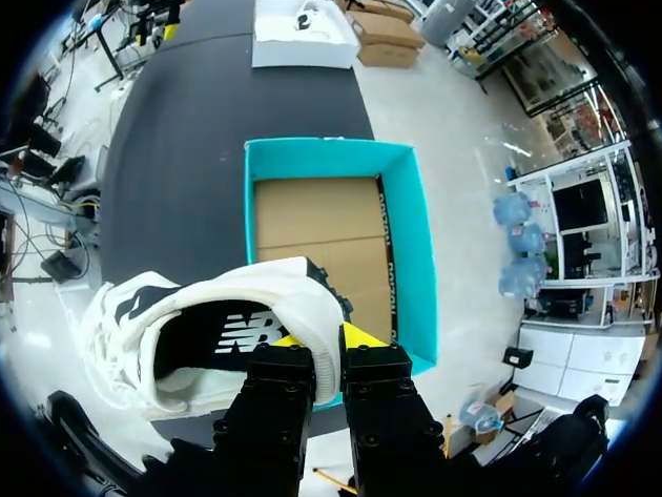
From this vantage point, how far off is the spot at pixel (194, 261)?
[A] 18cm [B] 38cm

[B] 38cm

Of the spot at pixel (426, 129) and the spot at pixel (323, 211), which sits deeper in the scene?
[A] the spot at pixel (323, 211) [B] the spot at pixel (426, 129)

[B] the spot at pixel (426, 129)

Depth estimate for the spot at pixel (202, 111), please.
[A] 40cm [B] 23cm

[A] 40cm

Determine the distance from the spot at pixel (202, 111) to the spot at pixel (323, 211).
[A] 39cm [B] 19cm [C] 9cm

[A] 39cm

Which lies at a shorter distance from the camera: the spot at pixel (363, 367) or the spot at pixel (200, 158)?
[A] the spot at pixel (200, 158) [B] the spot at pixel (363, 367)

[B] the spot at pixel (363, 367)

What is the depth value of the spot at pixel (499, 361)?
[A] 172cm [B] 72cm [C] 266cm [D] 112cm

[A] 172cm

